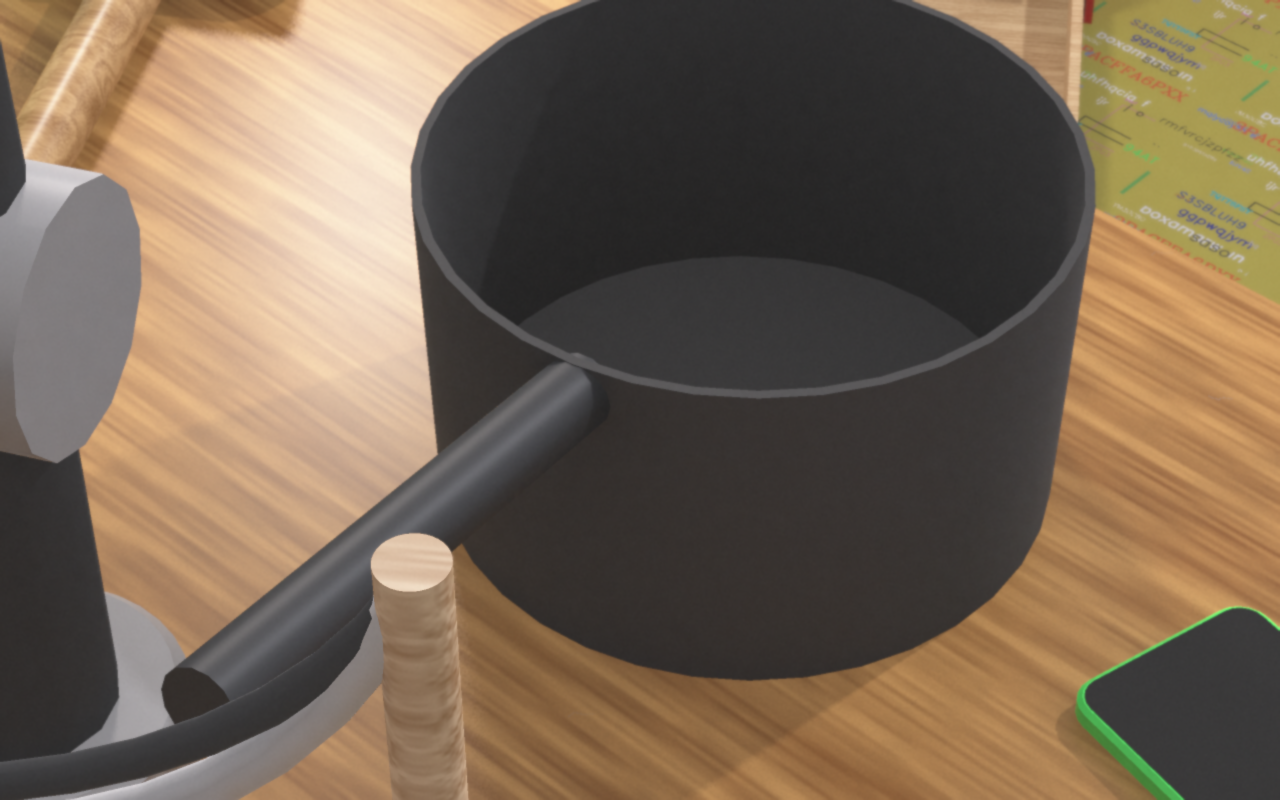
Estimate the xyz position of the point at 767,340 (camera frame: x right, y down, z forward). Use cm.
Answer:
(4.2, -2.0, 99.3)

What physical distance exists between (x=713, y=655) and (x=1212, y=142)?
140.7 centimetres

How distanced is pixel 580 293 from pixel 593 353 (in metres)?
0.031

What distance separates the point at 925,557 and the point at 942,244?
0.503 feet

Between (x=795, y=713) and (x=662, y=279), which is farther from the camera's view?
(x=662, y=279)

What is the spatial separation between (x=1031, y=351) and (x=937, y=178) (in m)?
0.142

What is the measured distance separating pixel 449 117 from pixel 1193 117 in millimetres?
1401

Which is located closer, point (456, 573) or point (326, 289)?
point (456, 573)

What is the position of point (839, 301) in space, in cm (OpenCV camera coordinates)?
(6.7, -3.3, 100.8)

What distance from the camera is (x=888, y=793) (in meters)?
0.855

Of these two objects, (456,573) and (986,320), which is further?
(986,320)

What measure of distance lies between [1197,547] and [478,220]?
246 millimetres

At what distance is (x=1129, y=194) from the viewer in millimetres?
2160

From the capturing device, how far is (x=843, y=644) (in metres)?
0.882

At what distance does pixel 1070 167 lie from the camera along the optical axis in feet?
2.950

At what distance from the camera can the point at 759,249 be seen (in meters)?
1.023

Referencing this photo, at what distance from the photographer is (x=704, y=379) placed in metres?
0.979

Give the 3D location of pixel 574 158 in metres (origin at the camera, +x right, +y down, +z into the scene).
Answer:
(-0.021, -0.078, 0.977)

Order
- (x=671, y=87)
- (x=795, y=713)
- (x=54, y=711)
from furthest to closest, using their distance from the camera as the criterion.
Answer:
(x=671, y=87) → (x=795, y=713) → (x=54, y=711)

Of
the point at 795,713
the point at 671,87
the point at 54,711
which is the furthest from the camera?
the point at 671,87

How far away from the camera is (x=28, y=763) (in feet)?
1.995

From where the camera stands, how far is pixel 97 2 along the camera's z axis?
1.101 metres

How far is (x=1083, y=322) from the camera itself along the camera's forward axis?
1005mm
